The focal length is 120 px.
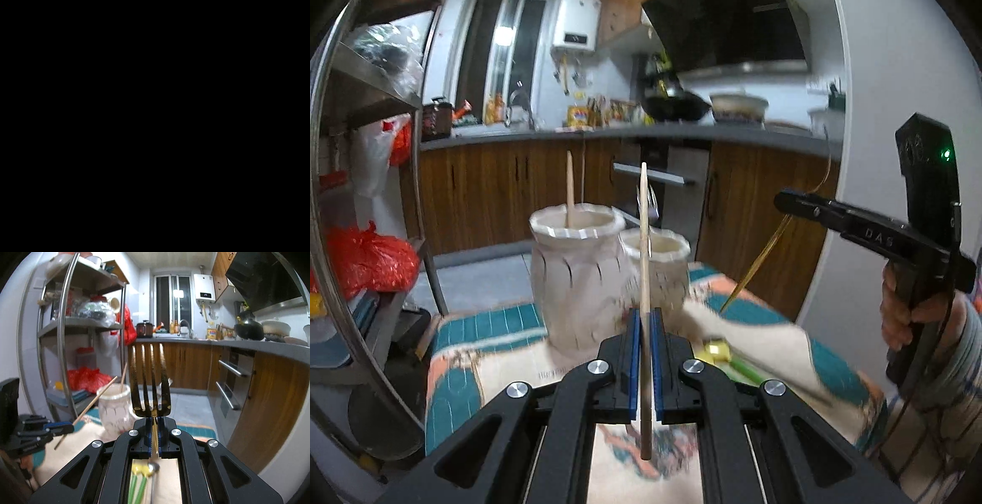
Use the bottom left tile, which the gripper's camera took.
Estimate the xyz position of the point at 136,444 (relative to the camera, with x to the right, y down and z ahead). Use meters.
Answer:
(-0.012, 0.044, 0.073)

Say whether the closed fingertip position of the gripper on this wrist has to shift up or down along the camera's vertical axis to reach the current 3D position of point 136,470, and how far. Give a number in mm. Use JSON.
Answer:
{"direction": "down", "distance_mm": 147}

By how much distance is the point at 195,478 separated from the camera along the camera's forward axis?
0.132ft

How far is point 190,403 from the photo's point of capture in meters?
1.45

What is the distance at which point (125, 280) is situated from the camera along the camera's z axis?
0.78 m

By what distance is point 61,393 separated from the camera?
1.646ft

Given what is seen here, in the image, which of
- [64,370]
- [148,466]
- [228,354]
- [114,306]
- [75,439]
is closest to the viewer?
[148,466]

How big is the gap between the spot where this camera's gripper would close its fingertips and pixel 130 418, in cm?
13.6

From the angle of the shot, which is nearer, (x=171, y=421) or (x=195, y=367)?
(x=171, y=421)

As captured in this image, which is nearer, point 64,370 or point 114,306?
point 64,370

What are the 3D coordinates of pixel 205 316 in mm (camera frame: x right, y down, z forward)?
(879, -1110, 1734)

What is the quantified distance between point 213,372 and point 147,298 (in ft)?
5.50

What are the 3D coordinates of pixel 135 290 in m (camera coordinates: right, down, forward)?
(-0.347, -1.596, 1.673)

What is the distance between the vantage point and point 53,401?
1.641ft

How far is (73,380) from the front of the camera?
587 millimetres

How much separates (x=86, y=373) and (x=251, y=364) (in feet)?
3.05

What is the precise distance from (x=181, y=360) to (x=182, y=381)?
0.30m

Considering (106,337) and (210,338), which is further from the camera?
(210,338)

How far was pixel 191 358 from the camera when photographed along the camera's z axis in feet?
5.00

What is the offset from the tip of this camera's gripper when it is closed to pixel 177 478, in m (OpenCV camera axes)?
(0.043, 0.157, 0.042)

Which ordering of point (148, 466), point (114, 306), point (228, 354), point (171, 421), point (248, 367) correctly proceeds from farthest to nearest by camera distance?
1. point (114, 306)
2. point (228, 354)
3. point (248, 367)
4. point (148, 466)
5. point (171, 421)

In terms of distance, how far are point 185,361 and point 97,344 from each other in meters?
1.11

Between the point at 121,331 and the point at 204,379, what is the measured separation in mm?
1243

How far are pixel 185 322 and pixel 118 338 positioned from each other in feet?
4.40

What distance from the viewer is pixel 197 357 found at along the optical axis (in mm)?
1498

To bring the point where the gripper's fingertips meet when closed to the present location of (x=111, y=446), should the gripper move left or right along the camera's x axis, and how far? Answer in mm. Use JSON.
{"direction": "left", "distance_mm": 33}

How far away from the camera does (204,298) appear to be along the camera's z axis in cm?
152.0
